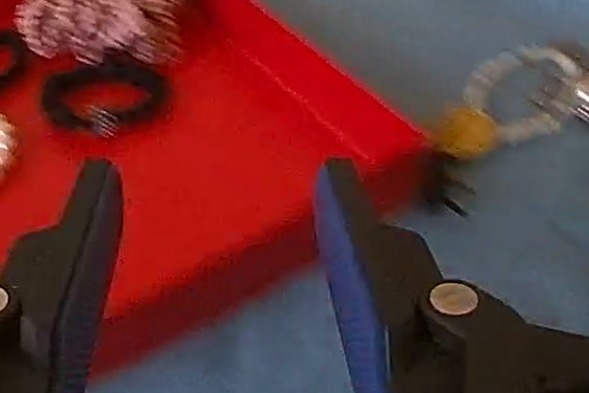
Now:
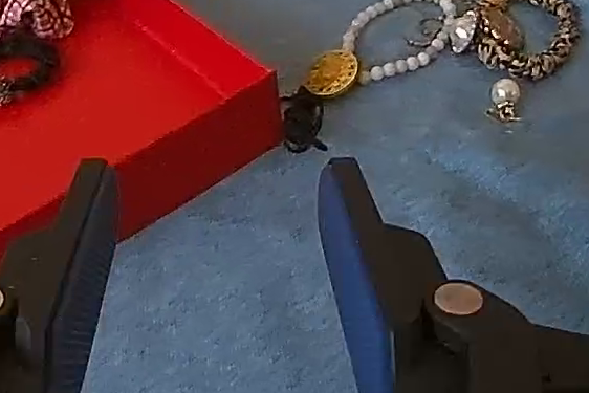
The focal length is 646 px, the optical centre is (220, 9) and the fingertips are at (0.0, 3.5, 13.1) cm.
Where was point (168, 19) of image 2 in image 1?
[286, 55]
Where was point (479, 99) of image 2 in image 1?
out of view
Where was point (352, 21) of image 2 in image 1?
[474, 74]
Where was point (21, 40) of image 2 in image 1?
[122, 64]
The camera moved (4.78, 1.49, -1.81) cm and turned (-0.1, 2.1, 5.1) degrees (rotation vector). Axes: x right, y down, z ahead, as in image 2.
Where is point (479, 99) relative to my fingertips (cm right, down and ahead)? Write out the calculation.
Match in image 1: out of view, so can't triangulate
Estimated depth ≈ 25.0 cm
Right of the camera ≈ 10.7 cm
Down from the camera ≈ 3.7 cm
From the fingertips = (right, down, depth) - fingertips = (10.7, 3.7, 25.0) - (0.0, 3.5, 13.1) = (10.7, 0.2, 11.9) cm
Between the fingers? no
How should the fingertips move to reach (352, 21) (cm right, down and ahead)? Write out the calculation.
Match in image 1: (474, 74)
Lens distortion: too large to triangulate
Estimated depth ≈ 30.4 cm
Right of the camera = (x - centre x) * depth / focal length = (352 - 220) * 30.4 / 646 = 6.2 cm
Down from the camera = (y - centre y) * depth / focal length = (21 - 9) * 30.4 / 646 = 0.6 cm
From the fingertips = (right, down, depth) - fingertips = (6.2, 0.6, 30.4) - (0.0, 3.5, 13.1) = (6.2, -2.9, 17.3) cm
Between the fingers? no
